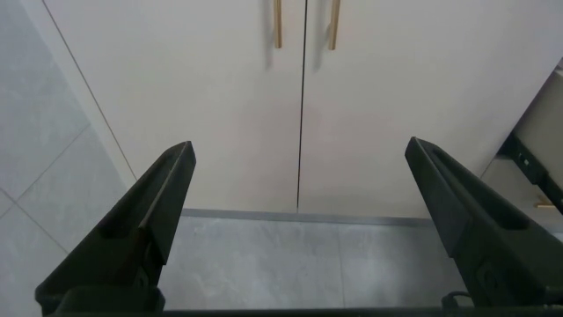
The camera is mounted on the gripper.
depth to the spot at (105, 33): 46.2 centimeters
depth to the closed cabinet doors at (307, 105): 52.6 centimeters
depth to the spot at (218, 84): 50.9 centimeters
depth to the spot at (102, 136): 61.6 centimeters
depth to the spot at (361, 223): 83.9 centimeters
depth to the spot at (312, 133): 57.1 centimeters
